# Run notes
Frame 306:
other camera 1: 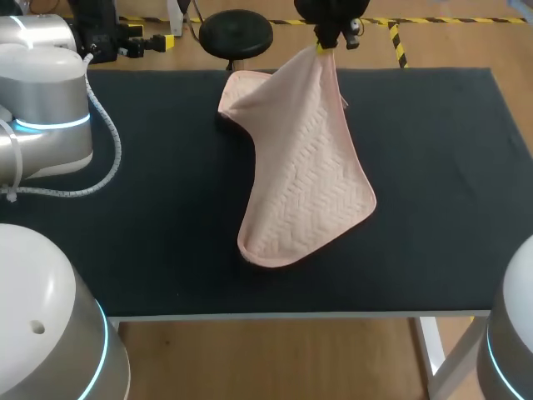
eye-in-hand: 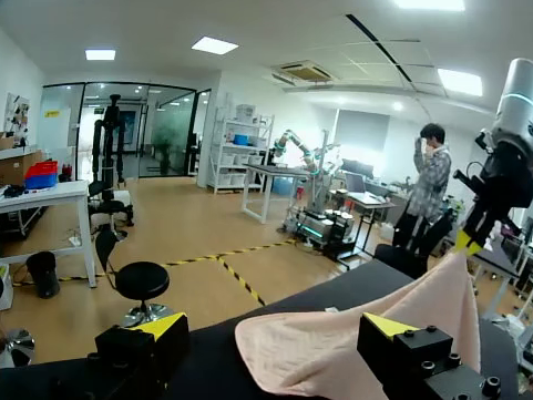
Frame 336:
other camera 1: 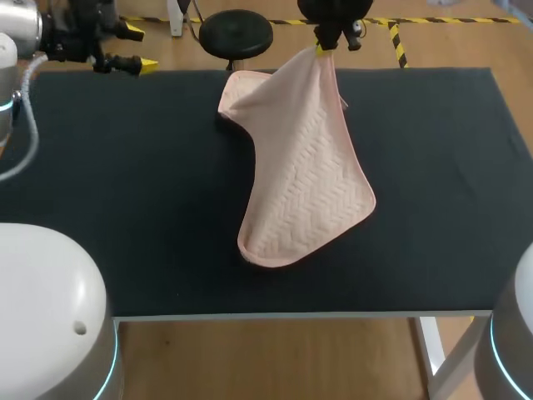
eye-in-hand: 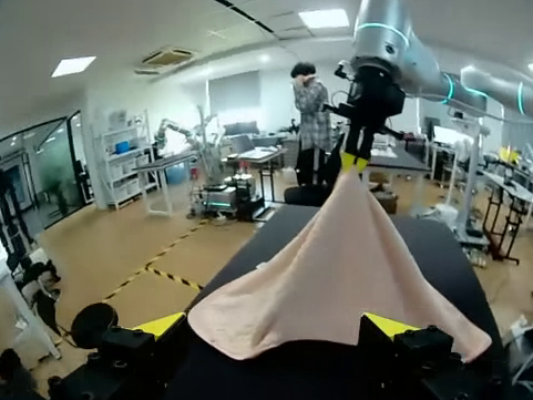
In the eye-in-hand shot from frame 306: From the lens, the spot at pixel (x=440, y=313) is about 0.23 m away.
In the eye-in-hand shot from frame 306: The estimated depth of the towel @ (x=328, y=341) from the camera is 0.39 m.
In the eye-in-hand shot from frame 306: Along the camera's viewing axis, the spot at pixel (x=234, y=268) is 2.05 m out.
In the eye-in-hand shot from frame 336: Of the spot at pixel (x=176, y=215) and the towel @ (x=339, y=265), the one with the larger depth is the spot at pixel (x=176, y=215).
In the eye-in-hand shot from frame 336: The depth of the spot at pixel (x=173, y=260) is 2.04 m.
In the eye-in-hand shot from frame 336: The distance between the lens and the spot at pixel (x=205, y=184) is 3.09 m.
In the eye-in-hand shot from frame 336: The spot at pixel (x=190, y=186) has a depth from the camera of 4.03 m.
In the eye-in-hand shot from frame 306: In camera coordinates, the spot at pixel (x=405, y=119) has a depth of 4.45 m.
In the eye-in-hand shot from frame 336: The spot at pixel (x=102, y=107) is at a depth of 3.37 m.
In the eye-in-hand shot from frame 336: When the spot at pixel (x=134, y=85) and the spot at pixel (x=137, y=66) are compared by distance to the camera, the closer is the spot at pixel (x=137, y=66).
